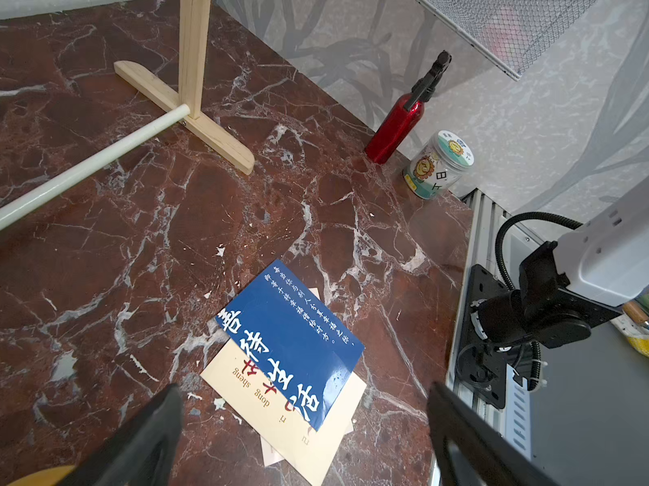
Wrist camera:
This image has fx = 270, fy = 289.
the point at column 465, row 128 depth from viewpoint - 57.1cm
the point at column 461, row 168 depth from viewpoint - 47.2cm
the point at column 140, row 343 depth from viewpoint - 23.1cm
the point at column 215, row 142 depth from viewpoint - 35.8cm
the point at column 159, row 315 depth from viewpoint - 24.7cm
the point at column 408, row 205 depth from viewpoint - 50.1cm
